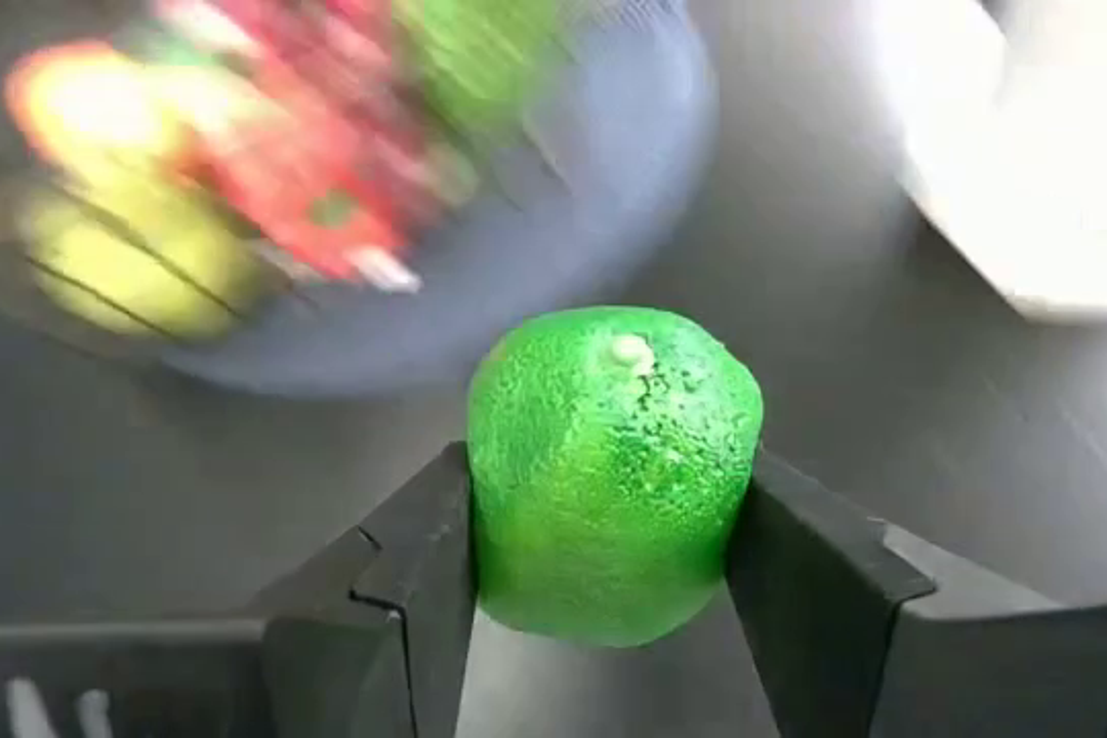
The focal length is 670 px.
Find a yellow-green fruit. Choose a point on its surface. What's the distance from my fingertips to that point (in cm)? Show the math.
Where the fingertips would meet: pixel (612, 477), depth ~ 10.9 cm
Yellow-green fruit: pixel (611, 396), depth ~ 8.3 cm
Forward = object depth - fingertip depth = 8.3 - 10.9 = -2.6 cm
Right of the fingertips ~ -0.3 cm
Down from the fingertips ~ -1.4 cm
Straight-line distance = sqrt(forward**2 + right**2 + down**2) = sqrt((-2.6)**2 + (-0.3)**2 + (-1.4)**2) = 3.0 cm
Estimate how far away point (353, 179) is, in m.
0.304
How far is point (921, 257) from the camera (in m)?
0.290
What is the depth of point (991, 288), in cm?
28.0
